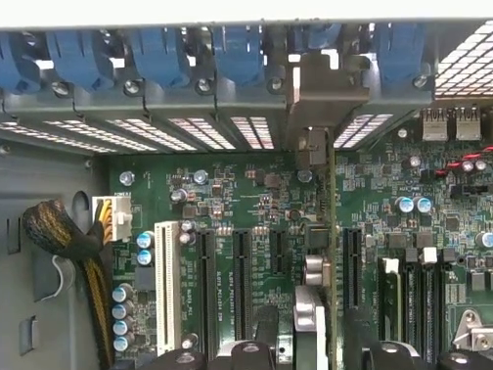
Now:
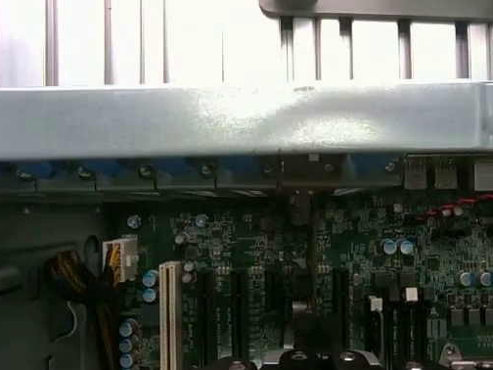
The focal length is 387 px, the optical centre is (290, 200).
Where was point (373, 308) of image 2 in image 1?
[388, 270]
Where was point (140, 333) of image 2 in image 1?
[135, 298]
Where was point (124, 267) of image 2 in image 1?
[116, 225]
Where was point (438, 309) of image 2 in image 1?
[457, 273]
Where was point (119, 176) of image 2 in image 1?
[102, 93]
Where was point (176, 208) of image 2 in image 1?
[173, 163]
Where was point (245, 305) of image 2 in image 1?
[248, 269]
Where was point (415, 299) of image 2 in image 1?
[433, 260]
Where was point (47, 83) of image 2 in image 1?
hidden
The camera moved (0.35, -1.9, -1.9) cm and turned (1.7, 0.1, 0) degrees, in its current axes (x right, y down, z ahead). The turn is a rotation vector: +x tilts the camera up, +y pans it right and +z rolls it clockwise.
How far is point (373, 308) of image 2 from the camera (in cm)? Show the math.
Same point in image 1: (388, 270)
Lens distortion: small
With the camera's turn undone = (388, 270) rotated by (-1.7, -0.1, 0) degrees = (388, 282)
Shift in y = 282 - 308 = -26 px
Pixels from centre = 282 - 200 = 82 px
Depth = (focal length * move down - pixels from centre * move ahead) / shift = (387 * (-1.9) - 82 * (-1.9)) / (-26) = (-735.3 - (-155.8)) / (-26) = -579.5 / (-26) = 22.3 cm
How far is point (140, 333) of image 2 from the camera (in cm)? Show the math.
Same point in image 1: (135, 298)
Lens distortion: small
With the camera's turn undone = (135, 298) rotated by (-1.7, -0.1, 0) degrees = (133, 310)
Shift in y = 310 - 333 = -23 px
Pixels from centre = 310 - 200 = 110 px
Depth = (focal length * move down - pixels from centre * move ahead) / shift = (387 * (-1.9) - 110 * (-1.9)) / (-23) = (-735.3 - (-209)) / (-23) = -526.3 / (-23) = 22.9 cm
